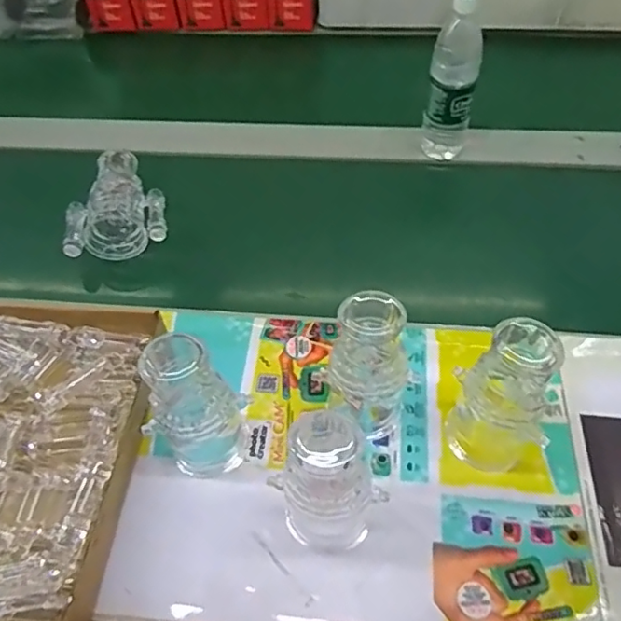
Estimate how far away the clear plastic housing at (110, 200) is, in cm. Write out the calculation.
Edges: (114, 150), (114, 261)
Physical size ≈ 15.3 cm
Size in the image = 261 - 150 = 111 px
Focal length ≈ 570 px
Distance from the camera = focal length * physical size / size in the image = 570 * 15.3 / 111 = 78.6 cm
